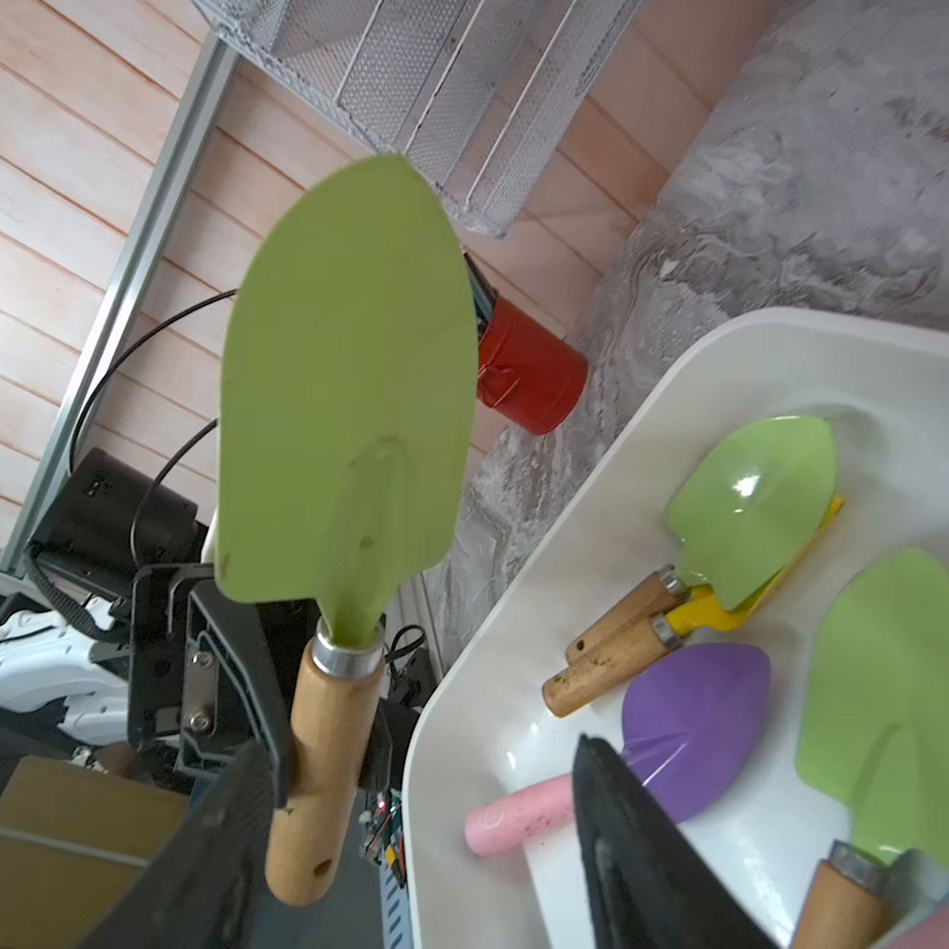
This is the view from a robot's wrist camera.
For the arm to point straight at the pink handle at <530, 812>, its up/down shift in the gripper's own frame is 21.5 centimetres down.
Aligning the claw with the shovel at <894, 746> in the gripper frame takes 16.8 centimetres right and 8.1 centimetres down.
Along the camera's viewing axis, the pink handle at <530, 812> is 30.7 centimetres out.
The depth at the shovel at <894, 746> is 19.1 centimetres.
